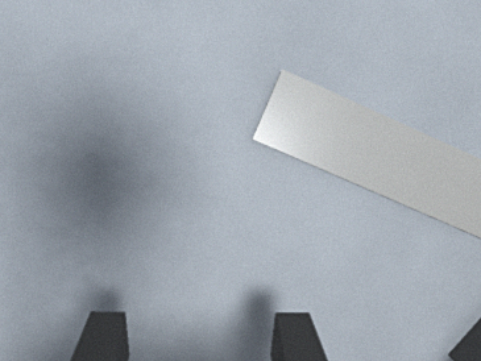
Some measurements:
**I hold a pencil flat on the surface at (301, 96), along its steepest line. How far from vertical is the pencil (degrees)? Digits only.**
90

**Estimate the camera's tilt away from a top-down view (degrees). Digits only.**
7

